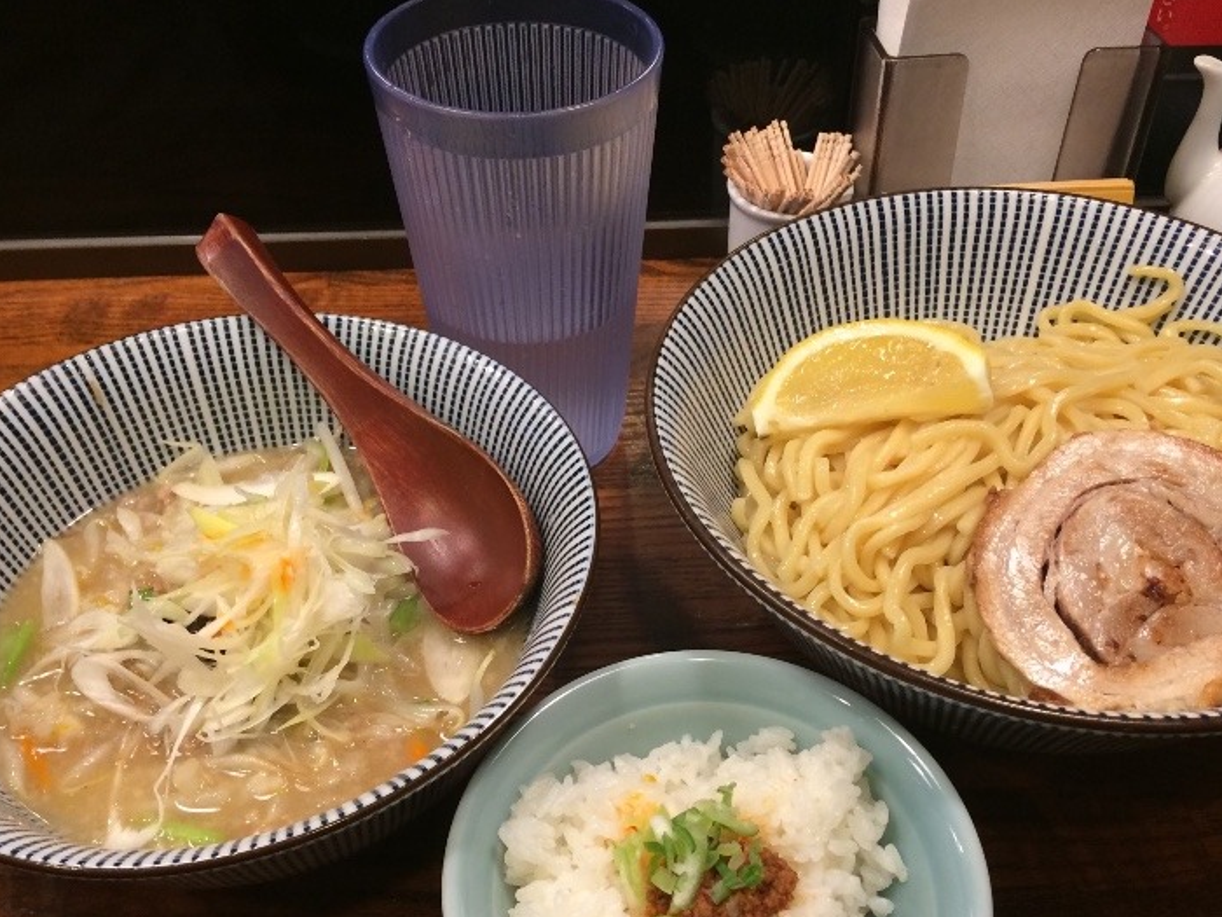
does the napkin holder sit further than 0.2 m away from the lens
(Y/N)
Y
Estimate the camera's range to the lemon slice seen at (871, 378). [metres] Roughly is fine.
0.42 m
Need depth of the wooden spoon seen at (397, 449) from the camera. [metres] Roughly is fine.
0.41 m
I wonder if the surface at (660, 610) is further away from the camera than the surface at (681, 828). (Y/N)
Y
What's the camera depth reading for the chashu pork slice seen at (1153, 575) in metres? Roughly is fine.
0.37 m
Estimate the camera's range to the surface at (765, 875). [metres] Roughly is fine.
0.34 m
the depth at the ribbed plastic cup seen at (524, 177) in metres? Roughly is fine.
0.39 m
Guess how far the surface at (1112, 542) is from the lens. [metres] Roughly is fine.
0.38 m
